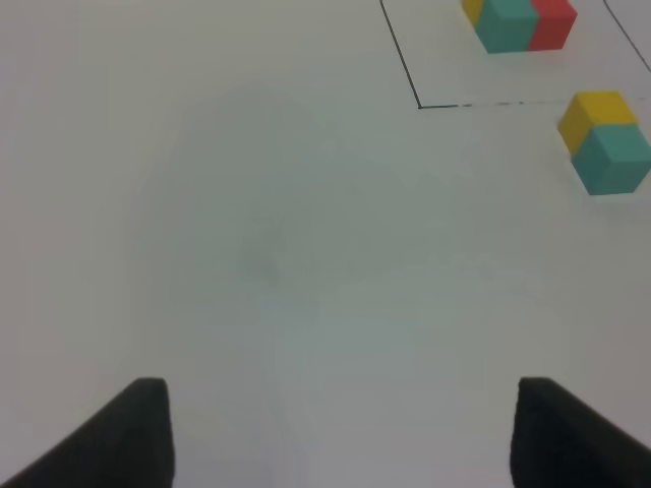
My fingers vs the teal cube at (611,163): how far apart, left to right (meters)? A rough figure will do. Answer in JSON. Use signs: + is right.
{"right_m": 0.20}

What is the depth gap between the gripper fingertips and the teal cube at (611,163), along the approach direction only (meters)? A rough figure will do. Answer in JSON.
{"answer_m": 0.34}

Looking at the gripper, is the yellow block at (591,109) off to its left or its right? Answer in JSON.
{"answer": "right"}

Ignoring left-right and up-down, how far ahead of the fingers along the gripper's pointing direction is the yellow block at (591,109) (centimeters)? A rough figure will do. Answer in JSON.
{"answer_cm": 39}

